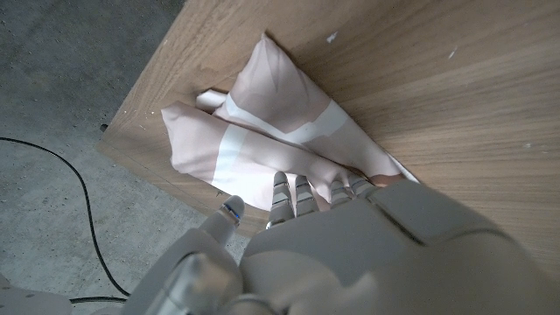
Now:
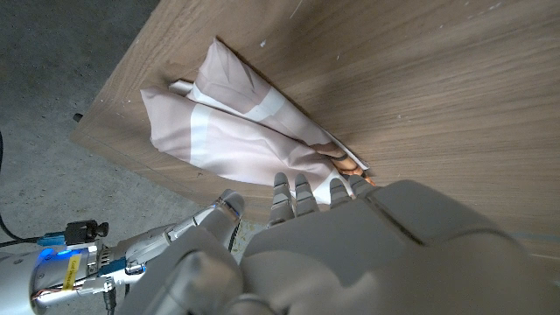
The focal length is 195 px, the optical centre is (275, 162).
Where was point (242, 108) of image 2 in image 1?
[288, 125]
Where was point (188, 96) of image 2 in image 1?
[218, 112]
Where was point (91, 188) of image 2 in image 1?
[110, 199]
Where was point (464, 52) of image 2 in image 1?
out of view
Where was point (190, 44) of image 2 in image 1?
[228, 43]
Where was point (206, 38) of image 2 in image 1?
[251, 34]
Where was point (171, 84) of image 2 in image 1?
[200, 95]
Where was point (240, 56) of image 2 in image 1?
[293, 57]
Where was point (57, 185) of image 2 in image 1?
[79, 193]
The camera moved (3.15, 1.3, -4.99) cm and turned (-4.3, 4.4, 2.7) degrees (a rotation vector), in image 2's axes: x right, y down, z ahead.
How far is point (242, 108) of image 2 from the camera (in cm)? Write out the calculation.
In image 1: (288, 125)
Lens distortion: small
Without the rotation = (288, 125) rotated by (4.3, -4.4, -2.7) degrees = (271, 109)
Disparity in x = 271 − 242 = 29 px
Pixels from centre = 271 − 275 = -4 px
Depth = (focal length × move right − pixels from centre × move ahead) ÷ disparity = (195 × 3.15 − (-4) × (-4.99)) ÷ 29 = (614.25 − 19.96) ÷ 29 = 594.29 ÷ 29 = 20.5 cm
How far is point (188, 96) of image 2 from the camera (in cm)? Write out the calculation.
In image 1: (218, 112)
Lens distortion: small
Without the rotation = (218, 112) rotated by (4.3, -4.4, -2.7) degrees = (197, 98)
Disparity in x = 197 − 188 = 9 px, too small to triangulate
Depth ≈ 22.3 cm
